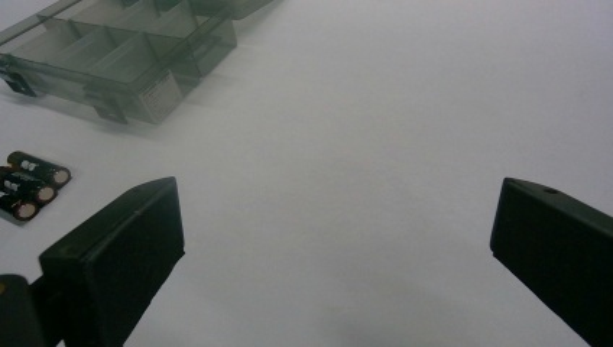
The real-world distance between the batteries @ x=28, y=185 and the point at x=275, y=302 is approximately 186 mm.
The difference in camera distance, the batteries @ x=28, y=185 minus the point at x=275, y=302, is 48 mm.
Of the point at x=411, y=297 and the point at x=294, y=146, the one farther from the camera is the point at x=294, y=146.
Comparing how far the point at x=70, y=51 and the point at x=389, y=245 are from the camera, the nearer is the point at x=389, y=245.
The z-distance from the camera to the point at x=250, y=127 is 242 mm.
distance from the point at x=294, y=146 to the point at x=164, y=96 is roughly 113 mm
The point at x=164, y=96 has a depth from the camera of 246 mm.
